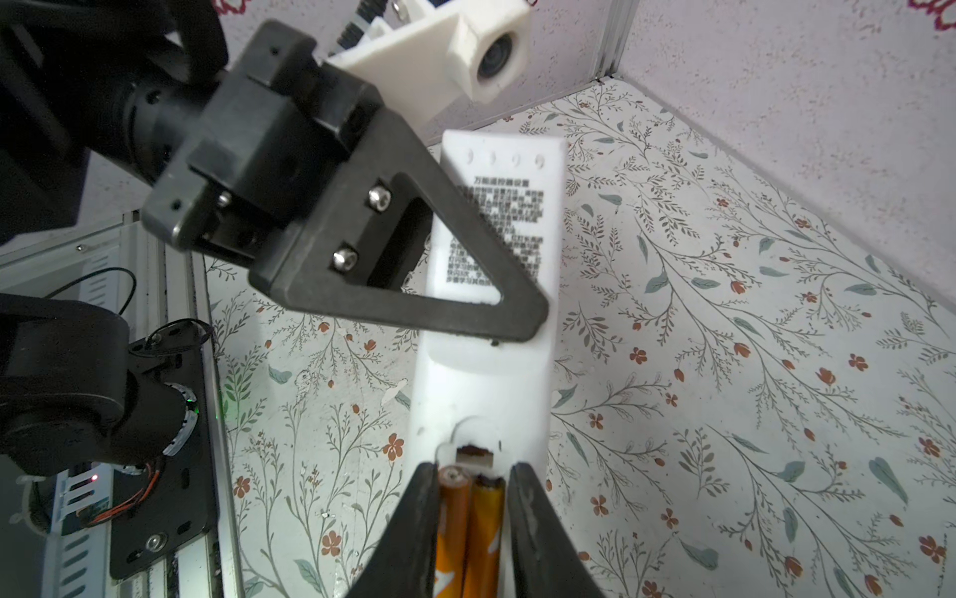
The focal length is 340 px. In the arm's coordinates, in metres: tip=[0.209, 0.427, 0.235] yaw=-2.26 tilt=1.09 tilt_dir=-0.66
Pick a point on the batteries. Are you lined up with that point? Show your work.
Batteries: at (468, 522)
Going straight down, the gripper lands at: (471, 484)
Gap right in the image: about -0.001 m
Gap up in the image: about -0.008 m
Image right, in the arm's axes = (cos(yaw), sin(yaw)) = (cos(-2.26), sin(-2.26)) = (-0.636, -0.772)
Image up, in the arm's axes = (-sin(yaw), cos(yaw)) = (0.772, -0.636)
Move = gap right * image right + gap up * image up = -0.001 * (-0.636, -0.772) + (-0.008) * (0.772, -0.636) = (-0.006, 0.006) m
New position = tip + move = (0.209, 0.427) + (-0.006, 0.006) = (0.203, 0.433) m
Length of the move = sqrt((-0.006)^2 + 0.006^2) = 0.008 m
Lined up (within 0.02 m)? 0.008 < 0.02, so yes
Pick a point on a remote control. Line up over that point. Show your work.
Remote control: at (486, 382)
Going straight down, the gripper lands at: (471, 484)
Gap right in the image: about 0.005 m
Gap up in the image: about 0.027 m
Image right, in the arm's axes = (cos(yaw), sin(yaw)) = (cos(-2.26), sin(-2.26)) = (-0.636, -0.772)
Image up, in the arm's axes = (-sin(yaw), cos(yaw)) = (0.772, -0.636)
Move = gap right * image right + gap up * image up = 0.005 * (-0.636, -0.772) + 0.027 * (0.772, -0.636) = (0.018, -0.021) m
New position = tip + move = (0.209, 0.427) + (0.018, -0.021) = (0.227, 0.406) m
Length of the move = sqrt(0.018^2 + (-0.021)^2) = 0.028 m
Lined up to begin with (within 0.02 m)? 0.028 >= 0.02, so no
